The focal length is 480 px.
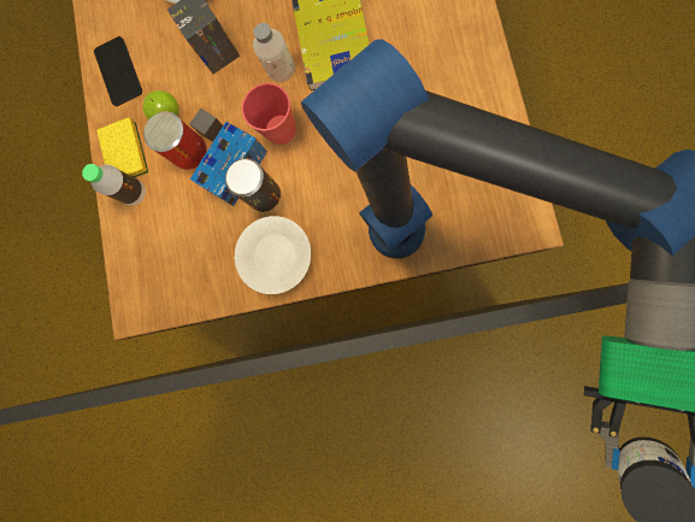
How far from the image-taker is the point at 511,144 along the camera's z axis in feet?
1.33

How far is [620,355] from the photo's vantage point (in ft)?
1.51

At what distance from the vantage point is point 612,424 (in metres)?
0.47

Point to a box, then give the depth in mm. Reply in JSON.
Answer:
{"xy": [222, 157], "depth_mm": 849}

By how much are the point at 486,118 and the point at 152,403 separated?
160.7cm

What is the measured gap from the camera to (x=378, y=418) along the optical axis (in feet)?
5.12

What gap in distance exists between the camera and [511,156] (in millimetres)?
408

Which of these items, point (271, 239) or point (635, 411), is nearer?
point (271, 239)

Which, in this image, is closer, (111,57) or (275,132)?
(275,132)

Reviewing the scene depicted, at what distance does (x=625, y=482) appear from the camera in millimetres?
428

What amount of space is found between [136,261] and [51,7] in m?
1.63

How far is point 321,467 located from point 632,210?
1.38 m

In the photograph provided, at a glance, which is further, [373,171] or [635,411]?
[635,411]

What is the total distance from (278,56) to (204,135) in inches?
8.23

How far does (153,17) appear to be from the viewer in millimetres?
983

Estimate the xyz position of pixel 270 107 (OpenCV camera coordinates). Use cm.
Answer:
(-14.5, -28.7, 89.0)

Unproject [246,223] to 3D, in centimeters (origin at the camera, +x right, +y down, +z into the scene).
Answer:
(-19.3, -7.1, 90.4)

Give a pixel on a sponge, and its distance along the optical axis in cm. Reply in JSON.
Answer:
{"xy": [123, 147], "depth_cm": 92.8}

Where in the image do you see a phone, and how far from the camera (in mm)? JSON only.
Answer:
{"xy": [118, 71], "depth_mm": 968}

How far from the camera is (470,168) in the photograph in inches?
16.45
